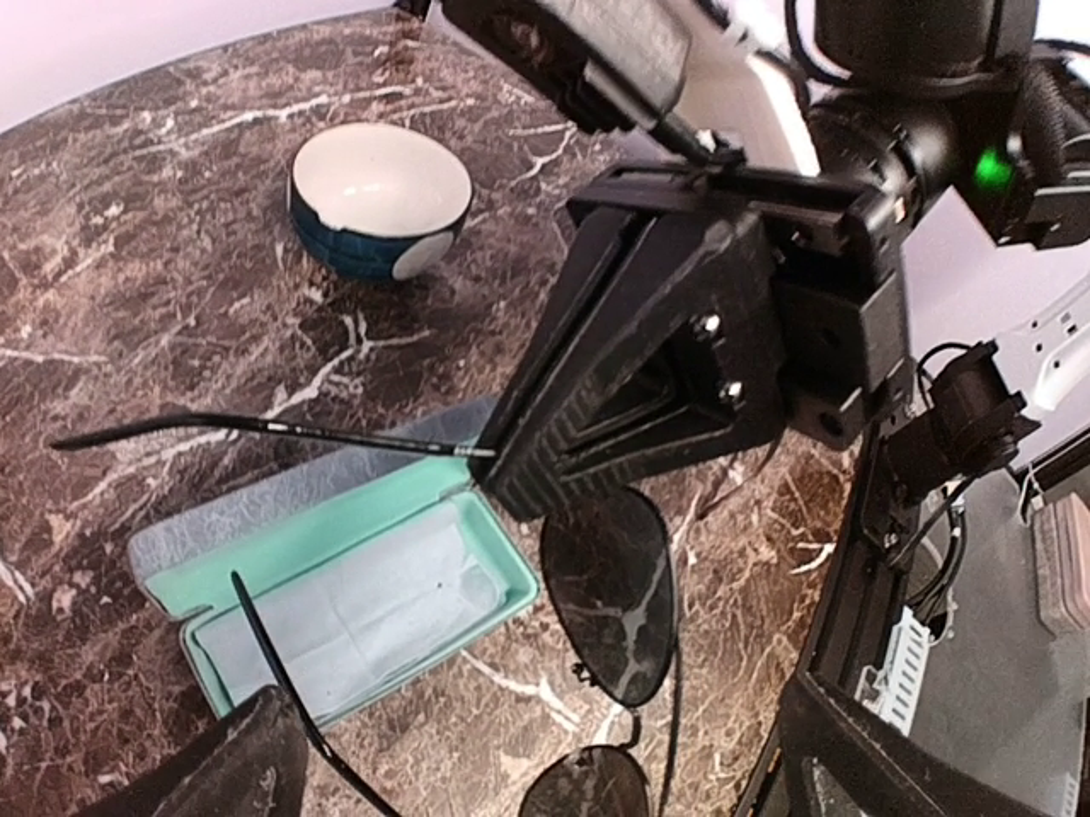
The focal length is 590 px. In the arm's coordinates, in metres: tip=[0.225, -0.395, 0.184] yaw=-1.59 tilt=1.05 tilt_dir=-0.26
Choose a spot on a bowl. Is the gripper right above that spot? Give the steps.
Bowl: pixel (380, 196)
Spot straight below the gripper: (397, 736)
Error right in the image ~ -0.050 m
Error up in the image ~ 0.279 m
Image right, in the arm's axes = (cos(yaw), sin(yaw)) = (cos(-1.59), sin(-1.59)) = (-0.019, -1.000)
Image up, in the arm's axes = (-sin(yaw), cos(yaw)) = (1.000, -0.019)
Move = error right * image right + error up * image up = -0.050 * (-0.019, -1.000) + 0.279 * (1.000, -0.019) = (0.280, 0.045) m
Goal = tip + move = (0.225, -0.395) + (0.280, 0.045) = (0.505, -0.350) m
Distance to move = sqrt(0.280**2 + 0.045**2) = 0.284 m
Lined up (within 0.02 m)? 0.284 >= 0.02, so no
